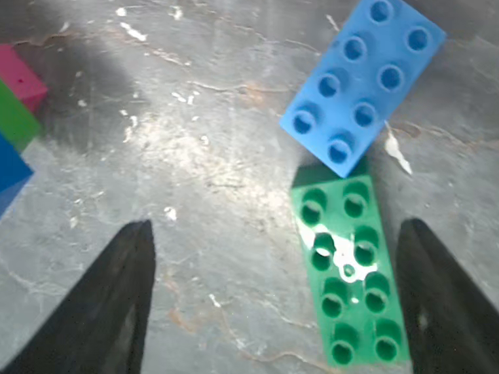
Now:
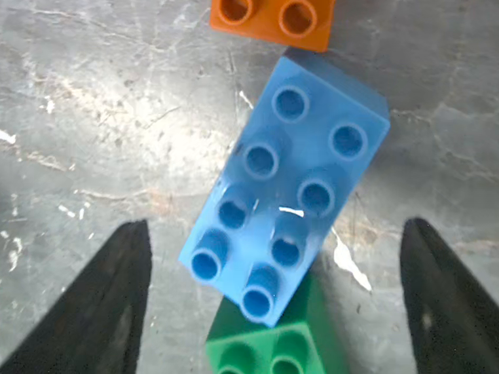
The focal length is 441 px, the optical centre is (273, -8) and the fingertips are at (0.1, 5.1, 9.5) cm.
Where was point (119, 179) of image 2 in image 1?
[225, 75]
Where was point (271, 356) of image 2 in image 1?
[341, 197]
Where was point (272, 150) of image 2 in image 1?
[362, 43]
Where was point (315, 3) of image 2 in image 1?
out of view
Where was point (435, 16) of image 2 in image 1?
out of view
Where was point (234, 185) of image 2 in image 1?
[331, 66]
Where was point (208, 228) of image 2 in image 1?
[307, 97]
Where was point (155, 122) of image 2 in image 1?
[259, 33]
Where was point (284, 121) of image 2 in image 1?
[374, 23]
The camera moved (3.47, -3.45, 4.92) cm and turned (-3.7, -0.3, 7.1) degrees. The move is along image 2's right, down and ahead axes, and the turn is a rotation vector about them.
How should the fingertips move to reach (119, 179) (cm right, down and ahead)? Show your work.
Same point in image 1: (225, 75)
Lens distortion: small
With the camera's turn undone = (225, 75) rotated by (3.7, 0.3, -7.1) degrees = (237, 51)
Disparity in y = 51 - 179 = -128 px
Pixels from centre = 51 - (-8) = 59 px
Depth = (focal length * move down - pixels from centre * move ahead) / disparity = (441 * (-3.45) - 59 * 4.92) / (-128) = (-1521.45 - 290.28) / (-128) = -1811.73 / (-128) = 14.2 cm
Right of the camera ~ -4.9 cm
Down from the camera ~ 5.6 cm
From the fingertips = (right, down, depth) - fingertips = (-4.9, 5.6, 14.2) - (0.1, 5.1, 9.5) = (-5.0, 0.5, 4.7) cm
Between the fingers? no
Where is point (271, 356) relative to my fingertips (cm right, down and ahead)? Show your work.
Same point in image 1: (341, 197)
Lens distortion: small
With the camera's turn undone = (341, 197) rotated by (3.7, 0.3, -7.1) degrees = (364, 154)
Disparity in y = 154 - 356 = -202 px
Pixels from centre = 154 - (-8) = 162 px
Depth = (focal length * move down - pixels from centre * move ahead) / disparity = (441 * (-3.45) - 162 * 4.92) / (-202) = (-1521.45 - 797.04) / (-202) = -2318.49 / (-202) = 11.5 cm
Right of the camera ~ 0.0 cm
Down from the camera ~ 8.9 cm
From the fingertips = (right, down, depth) - fingertips = (0.0, 8.9, 11.5) - (0.1, 5.1, 9.5) = (-0.1, 3.8, 2.0) cm
Between the fingers? no
